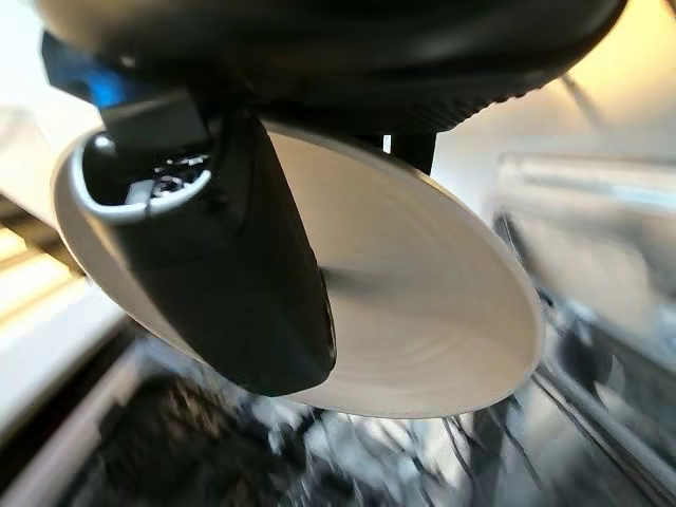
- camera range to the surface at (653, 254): 23.5 cm.
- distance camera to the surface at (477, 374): 14.4 cm.
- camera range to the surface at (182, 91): 4.3 cm.
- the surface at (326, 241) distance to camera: 12.8 cm.
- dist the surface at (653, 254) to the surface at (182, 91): 31.9 cm.
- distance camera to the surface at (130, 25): 3.8 cm.
